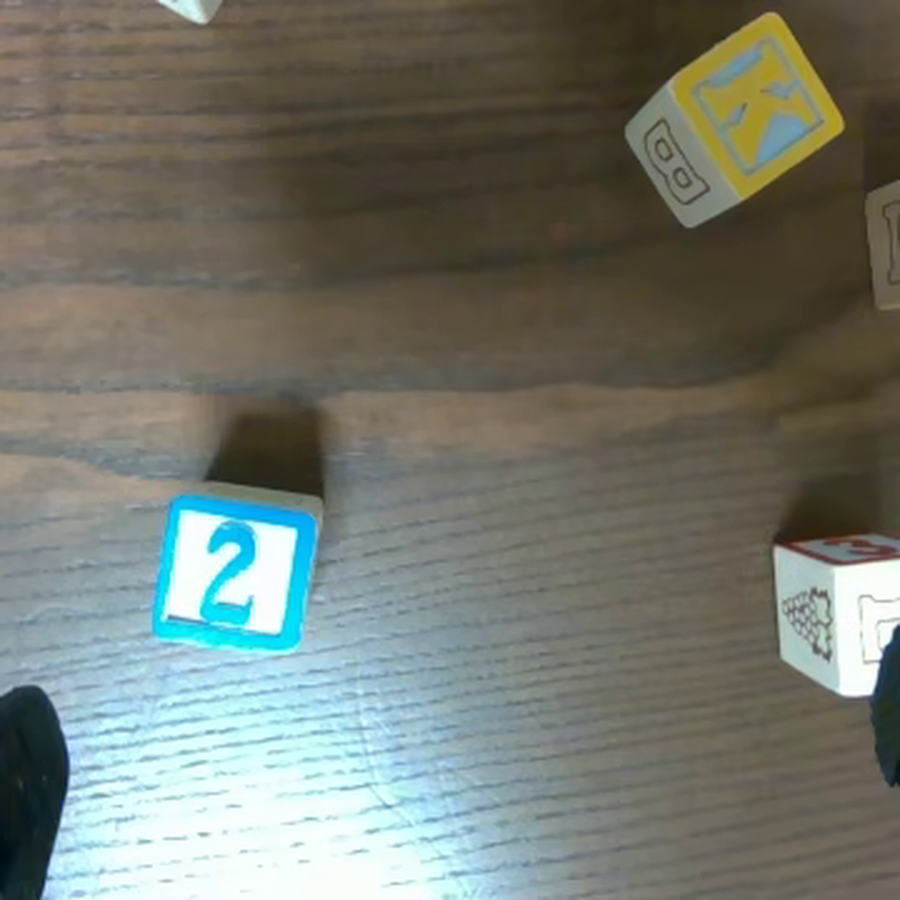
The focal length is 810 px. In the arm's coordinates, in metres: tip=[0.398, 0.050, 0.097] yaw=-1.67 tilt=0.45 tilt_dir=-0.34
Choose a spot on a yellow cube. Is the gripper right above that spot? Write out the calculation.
Yellow cube: at (741, 116)
Spot straight below the gripper: (403, 592)
Offset right in the image ≈ 0.068 m
Offset up in the image ≈ 0.106 m
Image right, in the arm's axes = (cos(yaw), sin(yaw)) = (cos(-1.67), sin(-1.67)) = (-0.099, -0.995)
Image up, in the arm's axes = (-sin(yaw), cos(yaw)) = (0.995, -0.099)
Move = offset right · image right + offset up · image up = 0.068 · (-0.099, -0.995) + 0.106 · (0.995, -0.099) = (0.099, -0.078) m
Goal = tip + move = (0.398, 0.050) + (0.099, -0.078) = (0.497, -0.028) m
Distance to move = √(0.099² + (-0.078)²) = 0.126 m
Lined up (within 0.02 m)? 0.126 ≥ 0.02, so no
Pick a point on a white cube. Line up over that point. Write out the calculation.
White cube: at (241, 528)
Spot straight below the gripper: (403, 592)
Offset right in the image ≈ -0.035 m
Offset up in the image ≈ 0.019 m
Image right, in the arm's axes = (cos(yaw), sin(yaw)) = (cos(-1.67), sin(-1.67)) = (-0.099, -0.995)
Image up, in the arm's axes = (-sin(yaw), cos(yaw)) = (0.995, -0.099)
Move = offset right · image right + offset up · image up = -0.035 · (-0.099, -0.995) + 0.019 · (0.995, -0.099) = (0.022, 0.033) m
Goal = tip + move = (0.398, 0.050) + (0.022, 0.033) = (0.420, 0.083) m
Distance to move = √(0.022² + 0.033²) = 0.040 m
Lined up already (within 0.02 m)? 0.040 ≥ 0.02, so no
